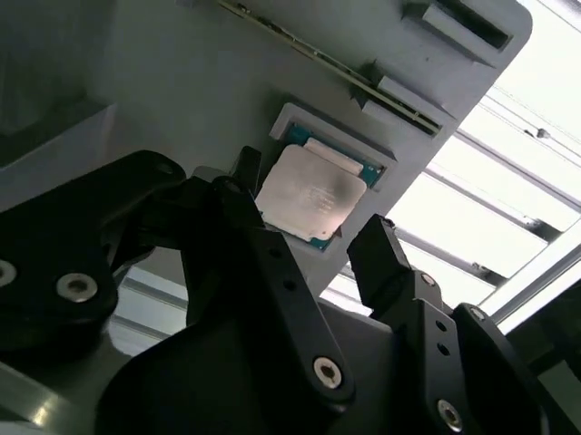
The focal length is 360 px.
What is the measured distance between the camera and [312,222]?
6.95 inches

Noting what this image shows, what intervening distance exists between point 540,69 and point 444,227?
8.6cm

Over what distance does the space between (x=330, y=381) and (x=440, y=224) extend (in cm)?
16.0

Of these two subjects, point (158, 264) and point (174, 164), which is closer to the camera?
point (174, 164)

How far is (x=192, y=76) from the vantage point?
156 millimetres

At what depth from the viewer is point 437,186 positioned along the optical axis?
0.611 feet

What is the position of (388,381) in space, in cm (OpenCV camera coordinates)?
(2.1, 3.5, 7.5)

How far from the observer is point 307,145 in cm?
15.7

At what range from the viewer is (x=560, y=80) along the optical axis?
0.158 meters

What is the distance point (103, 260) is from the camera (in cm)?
6.7

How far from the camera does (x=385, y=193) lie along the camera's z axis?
0.594 feet

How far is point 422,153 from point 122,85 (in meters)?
0.141

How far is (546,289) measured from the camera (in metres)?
0.219

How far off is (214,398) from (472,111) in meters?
0.165

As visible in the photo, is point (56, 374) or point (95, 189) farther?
point (95, 189)

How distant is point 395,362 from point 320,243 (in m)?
0.107

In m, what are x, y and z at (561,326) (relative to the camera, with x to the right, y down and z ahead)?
(0.954, 0.390, 1.244)

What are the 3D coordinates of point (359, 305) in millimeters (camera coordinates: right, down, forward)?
(46, 59, 235)

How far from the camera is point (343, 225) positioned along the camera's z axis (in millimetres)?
191

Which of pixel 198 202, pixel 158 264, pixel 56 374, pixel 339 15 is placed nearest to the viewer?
pixel 56 374

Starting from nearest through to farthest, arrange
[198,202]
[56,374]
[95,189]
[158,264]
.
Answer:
1. [56,374]
2. [95,189]
3. [198,202]
4. [158,264]

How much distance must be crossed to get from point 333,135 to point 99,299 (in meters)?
0.120

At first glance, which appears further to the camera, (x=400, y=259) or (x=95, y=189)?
(x=400, y=259)
